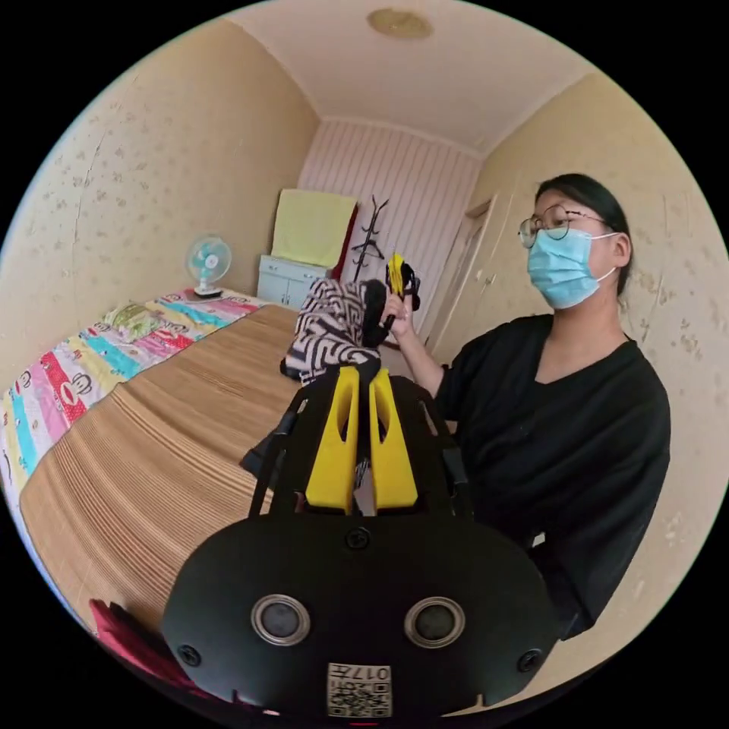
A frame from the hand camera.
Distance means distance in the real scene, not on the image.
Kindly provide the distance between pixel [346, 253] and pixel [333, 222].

A string stretched from pixel [346, 253] to pixel [333, 222] would measure 46 cm.

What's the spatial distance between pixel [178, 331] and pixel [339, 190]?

The distance from pixel [178, 331] to pixel [339, 190] is 265 cm.

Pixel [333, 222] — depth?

Relative to the camera, pixel [333, 222] sits at a depth of 223 cm.

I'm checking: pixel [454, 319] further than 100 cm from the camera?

yes

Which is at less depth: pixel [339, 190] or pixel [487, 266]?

Of the two, pixel [339, 190] and pixel [487, 266], the one nearest the camera is pixel [487, 266].

